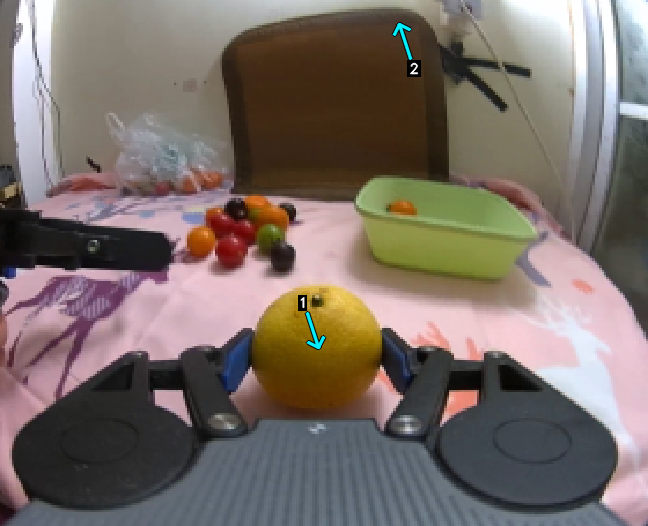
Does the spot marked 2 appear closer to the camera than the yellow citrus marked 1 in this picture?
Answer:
No
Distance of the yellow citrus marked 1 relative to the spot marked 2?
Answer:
About 20.4 inches
